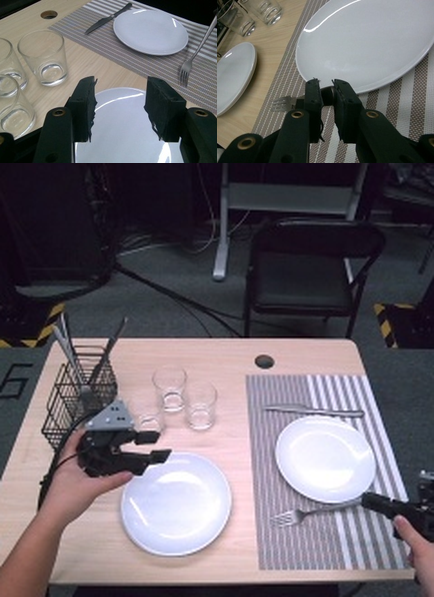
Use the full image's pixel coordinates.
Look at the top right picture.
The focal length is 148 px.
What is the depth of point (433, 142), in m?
0.06
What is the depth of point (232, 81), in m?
0.37
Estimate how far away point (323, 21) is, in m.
0.27
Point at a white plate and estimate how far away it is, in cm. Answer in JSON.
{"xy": [369, 41], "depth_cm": 20.7}
